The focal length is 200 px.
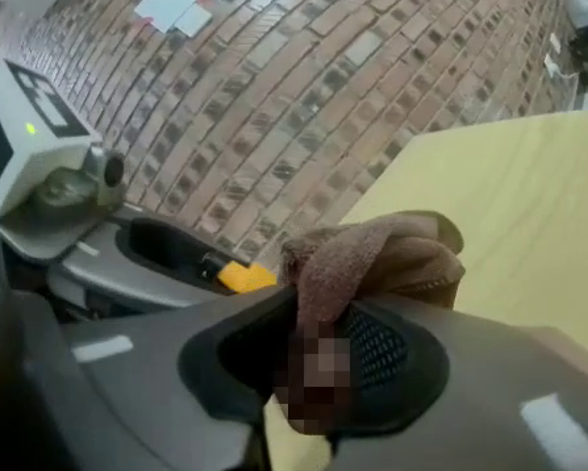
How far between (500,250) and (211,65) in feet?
2.134

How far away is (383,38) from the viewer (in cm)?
32.4

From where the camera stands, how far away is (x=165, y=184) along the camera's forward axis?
50.0 centimetres

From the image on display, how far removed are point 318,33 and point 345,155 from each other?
33.4 cm

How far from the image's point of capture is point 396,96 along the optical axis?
1.265ft

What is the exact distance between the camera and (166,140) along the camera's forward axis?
0.455 m

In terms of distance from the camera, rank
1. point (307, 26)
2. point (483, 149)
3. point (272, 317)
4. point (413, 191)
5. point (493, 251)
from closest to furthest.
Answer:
point (272, 317) → point (493, 251) → point (483, 149) → point (413, 191) → point (307, 26)

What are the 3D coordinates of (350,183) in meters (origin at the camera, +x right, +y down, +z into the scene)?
(0.143, -0.130, 0.478)

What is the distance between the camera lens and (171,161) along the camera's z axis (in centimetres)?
47.6

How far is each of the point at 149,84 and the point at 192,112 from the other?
0.588 ft

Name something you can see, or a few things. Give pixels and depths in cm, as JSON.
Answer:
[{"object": "cloth", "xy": [372, 258], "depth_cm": 8.6}]

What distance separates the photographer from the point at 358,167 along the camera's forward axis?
0.462 m

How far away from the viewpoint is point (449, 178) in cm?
22.8

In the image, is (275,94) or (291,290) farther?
(275,94)

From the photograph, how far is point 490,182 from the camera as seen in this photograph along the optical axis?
15.8 cm

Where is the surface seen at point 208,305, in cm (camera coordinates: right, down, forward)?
(-3.6, 3.0, 8.2)

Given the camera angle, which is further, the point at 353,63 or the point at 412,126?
the point at 412,126

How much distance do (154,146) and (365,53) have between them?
0.623 metres
